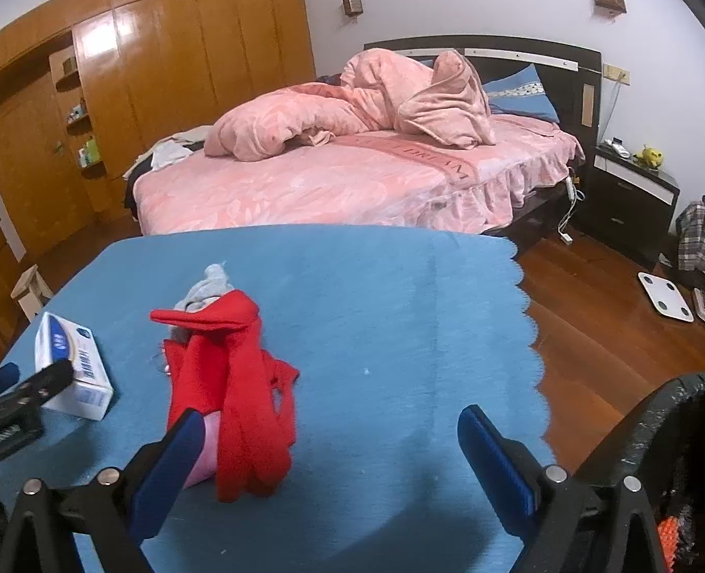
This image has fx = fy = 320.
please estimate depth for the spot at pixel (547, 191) I'd say 107.0 cm.
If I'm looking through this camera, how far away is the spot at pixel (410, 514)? Looks like 11.7 cm.
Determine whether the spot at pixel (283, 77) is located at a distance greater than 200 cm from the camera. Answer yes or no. Yes
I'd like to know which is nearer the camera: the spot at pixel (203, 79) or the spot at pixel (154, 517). Pretty sure it's the spot at pixel (154, 517).
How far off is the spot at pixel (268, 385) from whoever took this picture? Somewhere near 14.5 cm.
